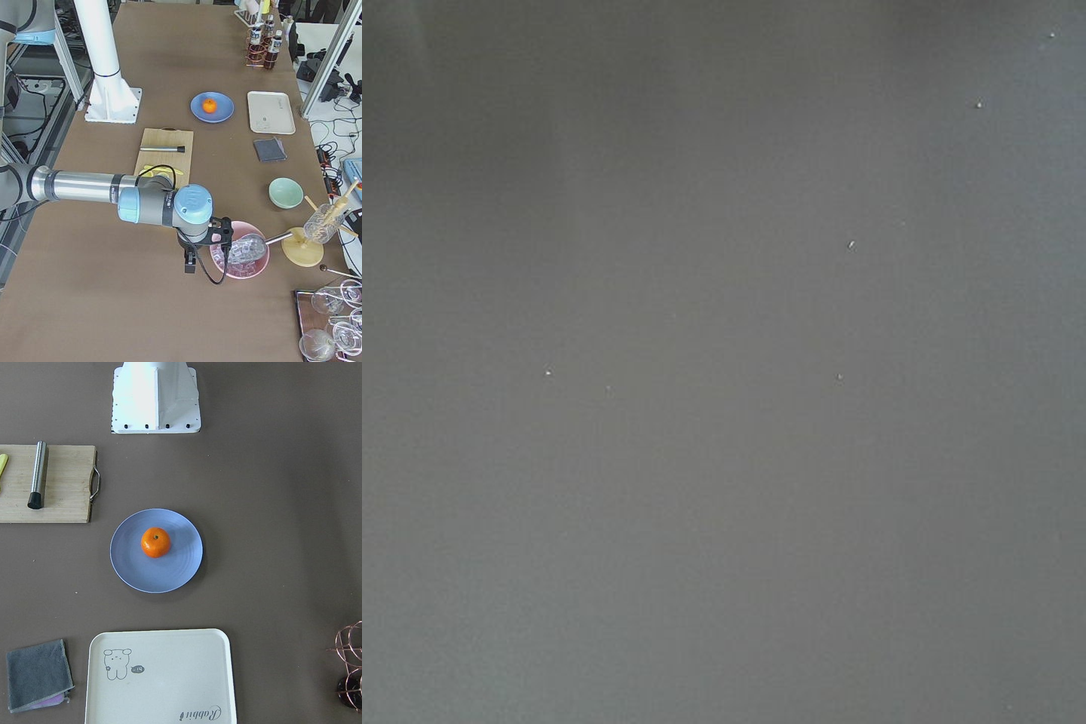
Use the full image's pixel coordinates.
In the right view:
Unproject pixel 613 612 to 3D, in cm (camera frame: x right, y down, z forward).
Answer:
(-5.6, 12.6, 35.4)

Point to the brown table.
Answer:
(749, 362)

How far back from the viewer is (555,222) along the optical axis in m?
0.341

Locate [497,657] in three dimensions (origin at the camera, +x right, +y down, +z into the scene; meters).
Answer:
(-0.114, 0.150, 0.357)

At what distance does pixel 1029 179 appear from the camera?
0.335 metres

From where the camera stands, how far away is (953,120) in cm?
33.4

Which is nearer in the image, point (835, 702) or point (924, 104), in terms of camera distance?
point (924, 104)

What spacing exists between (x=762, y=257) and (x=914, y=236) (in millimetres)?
75

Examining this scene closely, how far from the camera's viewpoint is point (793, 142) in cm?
33.6

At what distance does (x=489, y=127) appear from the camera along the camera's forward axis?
1.109ft

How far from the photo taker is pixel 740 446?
1.138ft

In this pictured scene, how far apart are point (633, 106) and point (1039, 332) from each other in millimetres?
226

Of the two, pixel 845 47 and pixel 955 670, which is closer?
pixel 845 47

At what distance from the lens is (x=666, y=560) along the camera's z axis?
0.352 meters

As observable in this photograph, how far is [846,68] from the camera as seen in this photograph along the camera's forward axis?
0.333 m

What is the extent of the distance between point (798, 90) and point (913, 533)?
22.4 cm

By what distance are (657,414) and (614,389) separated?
0.024m
